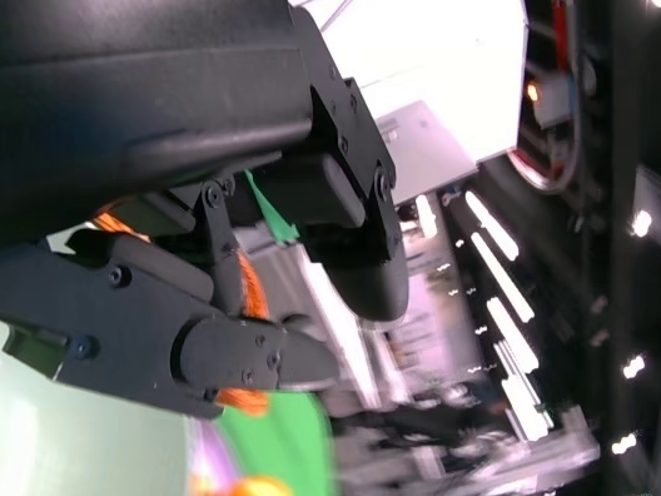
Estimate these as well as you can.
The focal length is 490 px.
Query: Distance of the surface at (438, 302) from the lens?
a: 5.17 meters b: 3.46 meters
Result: a: 5.17 meters
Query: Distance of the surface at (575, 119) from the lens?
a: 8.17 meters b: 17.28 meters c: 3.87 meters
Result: c: 3.87 meters
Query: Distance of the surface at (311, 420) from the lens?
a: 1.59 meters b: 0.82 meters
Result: b: 0.82 meters
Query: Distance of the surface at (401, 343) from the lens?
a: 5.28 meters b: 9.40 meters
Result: a: 5.28 meters
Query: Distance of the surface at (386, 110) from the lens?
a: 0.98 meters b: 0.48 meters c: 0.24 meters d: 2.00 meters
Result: d: 2.00 meters
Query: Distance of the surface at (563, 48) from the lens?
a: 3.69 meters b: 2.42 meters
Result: a: 3.69 meters
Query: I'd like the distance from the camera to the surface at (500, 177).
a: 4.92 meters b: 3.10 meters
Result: a: 4.92 meters
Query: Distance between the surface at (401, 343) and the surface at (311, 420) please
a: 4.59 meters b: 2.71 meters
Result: a: 4.59 meters
